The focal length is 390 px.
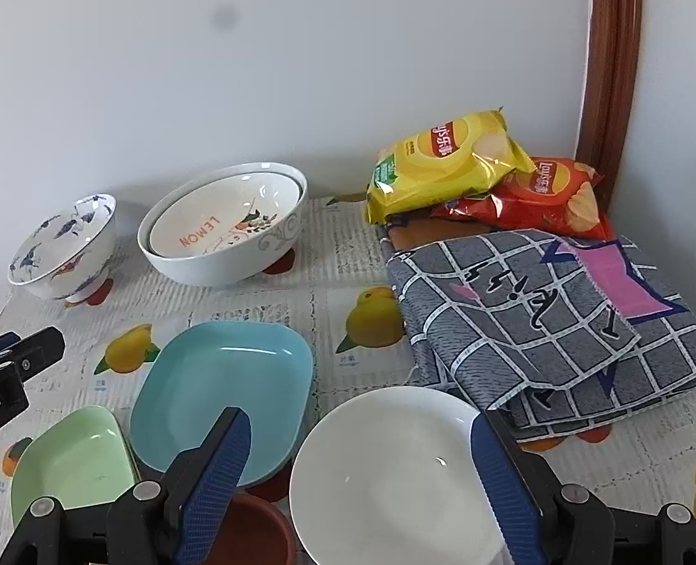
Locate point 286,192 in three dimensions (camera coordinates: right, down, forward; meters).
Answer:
(-0.071, -0.105, 0.439)

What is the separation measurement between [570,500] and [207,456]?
0.08 m

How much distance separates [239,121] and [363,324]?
1.033ft

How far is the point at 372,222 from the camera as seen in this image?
41.5cm

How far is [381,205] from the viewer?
410mm

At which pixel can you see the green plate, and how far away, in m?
(66, 465), 0.239 m

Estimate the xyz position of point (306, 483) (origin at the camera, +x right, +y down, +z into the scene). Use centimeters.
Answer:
(-2.3, 10.7, 18.7)

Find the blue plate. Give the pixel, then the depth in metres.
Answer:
[222, 390], 0.296 metres

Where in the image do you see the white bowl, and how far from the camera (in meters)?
(398, 490), 0.214 meters

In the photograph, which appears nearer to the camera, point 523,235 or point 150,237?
point 523,235

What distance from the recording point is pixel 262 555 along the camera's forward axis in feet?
0.61

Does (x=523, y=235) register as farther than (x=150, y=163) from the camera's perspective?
No

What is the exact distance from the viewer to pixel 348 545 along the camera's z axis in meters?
0.17

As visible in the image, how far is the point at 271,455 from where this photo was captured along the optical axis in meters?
0.25

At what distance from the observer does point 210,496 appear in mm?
77

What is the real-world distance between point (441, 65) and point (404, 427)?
43.8cm

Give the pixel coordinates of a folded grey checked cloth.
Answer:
(548, 315)

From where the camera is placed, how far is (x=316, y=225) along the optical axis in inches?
18.23

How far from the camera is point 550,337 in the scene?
0.881 feet

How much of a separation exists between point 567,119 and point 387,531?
58.8cm

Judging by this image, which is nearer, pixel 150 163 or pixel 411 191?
pixel 411 191
